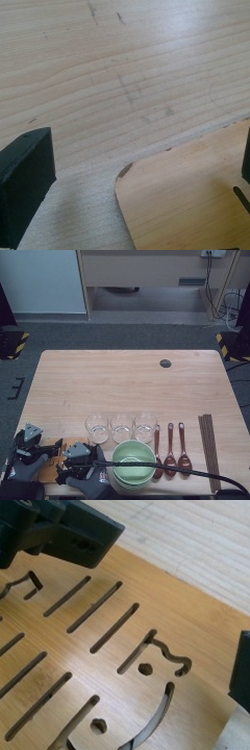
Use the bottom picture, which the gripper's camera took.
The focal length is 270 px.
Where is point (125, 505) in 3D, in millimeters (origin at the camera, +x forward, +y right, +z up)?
(201, 0, 89)

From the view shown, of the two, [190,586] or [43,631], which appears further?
[190,586]

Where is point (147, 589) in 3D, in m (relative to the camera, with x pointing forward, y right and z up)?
(0.145, 0.011, 0.019)

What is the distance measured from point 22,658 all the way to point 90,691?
34mm

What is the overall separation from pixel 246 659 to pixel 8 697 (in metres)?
0.09

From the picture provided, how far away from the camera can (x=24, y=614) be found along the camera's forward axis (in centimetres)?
12.9

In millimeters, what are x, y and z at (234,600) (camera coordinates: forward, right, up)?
(160, 59, 14)

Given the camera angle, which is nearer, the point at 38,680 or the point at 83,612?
the point at 38,680

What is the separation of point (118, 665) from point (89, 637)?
0.02m

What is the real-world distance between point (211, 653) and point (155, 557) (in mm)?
73

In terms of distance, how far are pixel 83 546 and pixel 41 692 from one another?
0.213 ft

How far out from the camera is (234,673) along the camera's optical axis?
3.65 inches

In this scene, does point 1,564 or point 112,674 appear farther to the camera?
point 112,674

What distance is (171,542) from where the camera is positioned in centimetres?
18.2

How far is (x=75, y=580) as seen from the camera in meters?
0.14

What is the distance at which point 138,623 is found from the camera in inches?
5.28

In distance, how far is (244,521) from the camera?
0.660ft

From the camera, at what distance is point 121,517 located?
7.57 inches

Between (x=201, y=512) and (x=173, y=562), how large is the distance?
0.190 feet

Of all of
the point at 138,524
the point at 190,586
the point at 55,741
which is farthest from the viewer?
the point at 138,524

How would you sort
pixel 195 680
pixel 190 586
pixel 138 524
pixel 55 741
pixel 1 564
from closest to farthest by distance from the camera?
pixel 1 564 → pixel 55 741 → pixel 195 680 → pixel 190 586 → pixel 138 524

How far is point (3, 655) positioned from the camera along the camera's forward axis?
11.5 centimetres

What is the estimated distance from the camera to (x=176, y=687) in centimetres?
11.9
